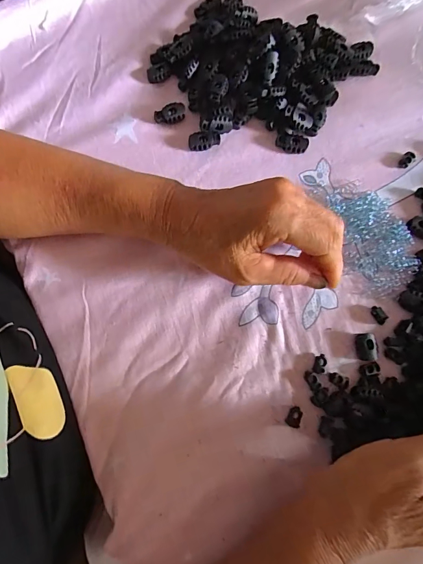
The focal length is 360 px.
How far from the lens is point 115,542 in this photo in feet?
0.847

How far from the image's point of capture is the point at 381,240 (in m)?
0.318

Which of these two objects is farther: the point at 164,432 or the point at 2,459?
the point at 164,432

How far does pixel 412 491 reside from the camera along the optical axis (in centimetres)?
20.8

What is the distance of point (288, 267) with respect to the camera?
26.1cm

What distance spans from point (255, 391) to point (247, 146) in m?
0.218

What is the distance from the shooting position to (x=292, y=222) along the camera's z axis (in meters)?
0.233

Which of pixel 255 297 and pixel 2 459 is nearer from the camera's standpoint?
pixel 2 459

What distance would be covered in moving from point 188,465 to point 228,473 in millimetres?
31

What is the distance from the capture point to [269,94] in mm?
323

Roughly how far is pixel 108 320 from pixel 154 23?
0.293 meters

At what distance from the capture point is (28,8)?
335mm

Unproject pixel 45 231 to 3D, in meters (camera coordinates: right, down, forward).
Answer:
(-0.132, -0.040, 0.279)

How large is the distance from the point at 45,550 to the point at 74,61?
403 mm

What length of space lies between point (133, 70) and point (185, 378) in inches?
11.41

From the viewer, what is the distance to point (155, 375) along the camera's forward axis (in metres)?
0.289

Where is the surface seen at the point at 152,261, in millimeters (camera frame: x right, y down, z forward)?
(-52, -17, 310)

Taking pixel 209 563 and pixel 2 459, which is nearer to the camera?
pixel 2 459

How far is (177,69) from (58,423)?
1.050ft

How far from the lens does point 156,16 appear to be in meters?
0.355

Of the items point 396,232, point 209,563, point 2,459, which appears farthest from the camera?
point 396,232

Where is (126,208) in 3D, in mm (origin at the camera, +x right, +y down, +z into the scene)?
(-62, -53, 259)

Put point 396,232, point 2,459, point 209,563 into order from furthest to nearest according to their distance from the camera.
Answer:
point 396,232
point 209,563
point 2,459
